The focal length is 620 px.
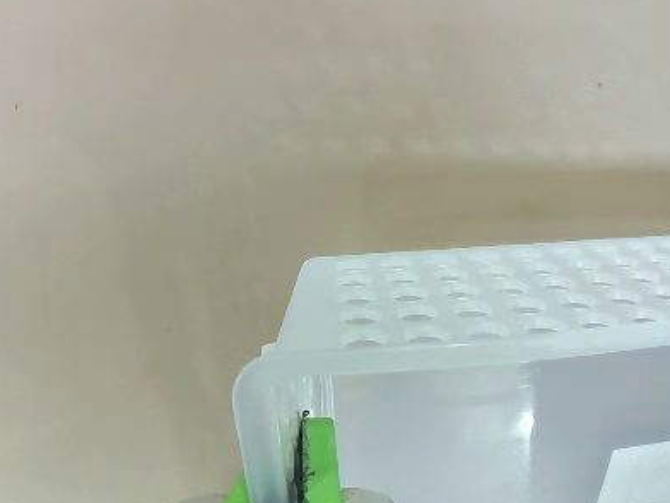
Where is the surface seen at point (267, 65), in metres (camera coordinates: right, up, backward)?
(-0.019, 0.053, -0.172)

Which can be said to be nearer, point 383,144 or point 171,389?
point 383,144

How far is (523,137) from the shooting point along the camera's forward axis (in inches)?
6.91

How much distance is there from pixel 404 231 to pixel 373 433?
71 mm

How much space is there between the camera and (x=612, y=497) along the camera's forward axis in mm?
215

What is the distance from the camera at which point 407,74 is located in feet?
0.56

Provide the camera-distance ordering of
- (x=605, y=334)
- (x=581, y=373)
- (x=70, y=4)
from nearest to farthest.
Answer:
(x=605, y=334)
(x=70, y=4)
(x=581, y=373)

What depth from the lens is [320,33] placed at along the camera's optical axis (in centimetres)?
16.8

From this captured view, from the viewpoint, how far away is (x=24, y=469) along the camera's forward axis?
0.23 meters

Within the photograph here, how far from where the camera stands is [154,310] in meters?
0.20

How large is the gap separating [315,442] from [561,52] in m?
0.13

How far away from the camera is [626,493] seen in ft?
0.70

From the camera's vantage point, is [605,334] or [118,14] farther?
[118,14]

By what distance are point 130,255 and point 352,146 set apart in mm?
80

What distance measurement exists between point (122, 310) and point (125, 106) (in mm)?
70

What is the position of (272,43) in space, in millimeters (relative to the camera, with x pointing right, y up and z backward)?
(-17, 59, -170)

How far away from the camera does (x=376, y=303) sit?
128 mm

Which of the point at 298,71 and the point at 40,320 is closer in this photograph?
the point at 298,71

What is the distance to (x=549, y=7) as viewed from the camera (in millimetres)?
162

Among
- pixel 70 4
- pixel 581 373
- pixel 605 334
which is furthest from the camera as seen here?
pixel 581 373

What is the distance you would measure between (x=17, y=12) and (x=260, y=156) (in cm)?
9.1

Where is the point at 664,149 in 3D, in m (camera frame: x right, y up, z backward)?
(0.103, 0.032, -0.174)

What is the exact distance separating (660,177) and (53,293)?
206 mm
